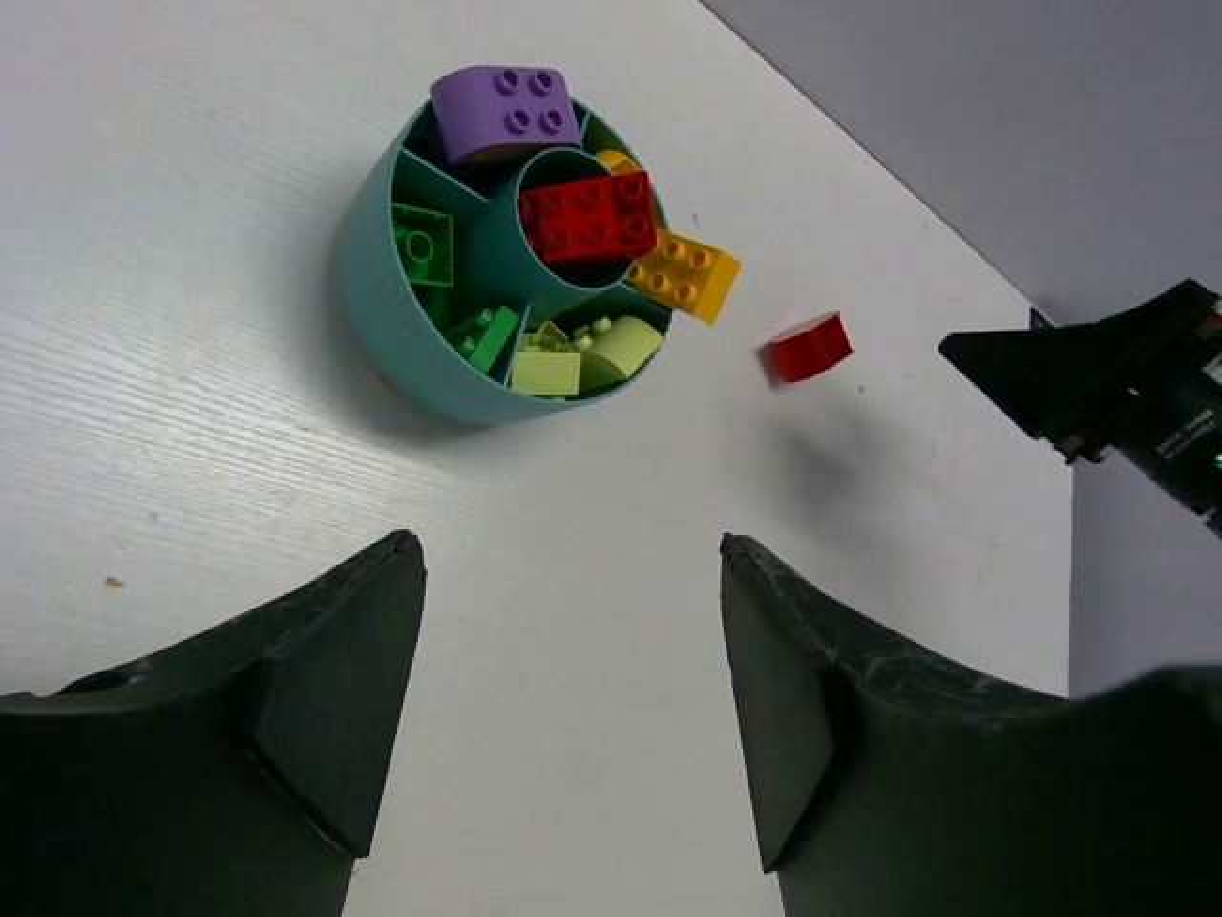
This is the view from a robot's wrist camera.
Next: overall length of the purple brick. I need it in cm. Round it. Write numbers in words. six centimetres
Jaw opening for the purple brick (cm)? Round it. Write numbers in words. four centimetres
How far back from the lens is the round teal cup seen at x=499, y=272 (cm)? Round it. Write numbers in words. thirty-two centimetres
